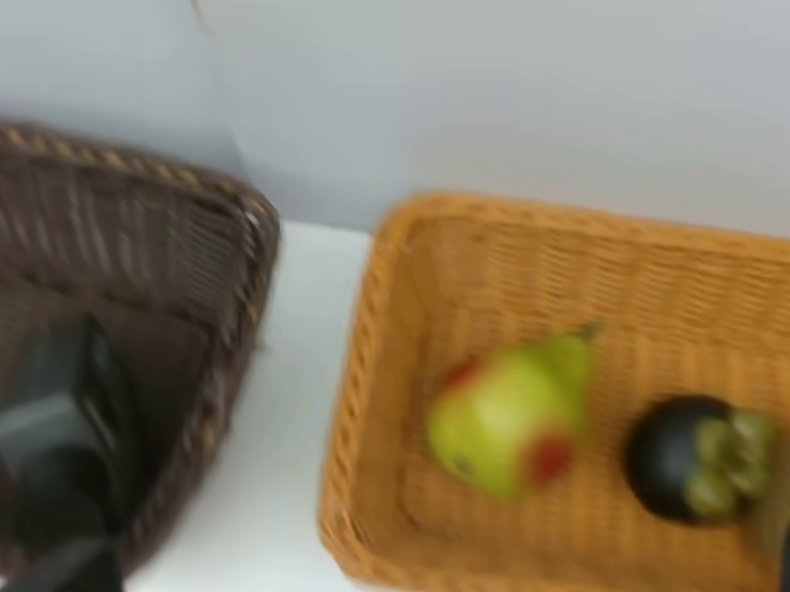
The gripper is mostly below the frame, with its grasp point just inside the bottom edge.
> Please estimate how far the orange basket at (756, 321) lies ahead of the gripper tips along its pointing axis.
~340mm.
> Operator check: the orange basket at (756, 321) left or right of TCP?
Right.
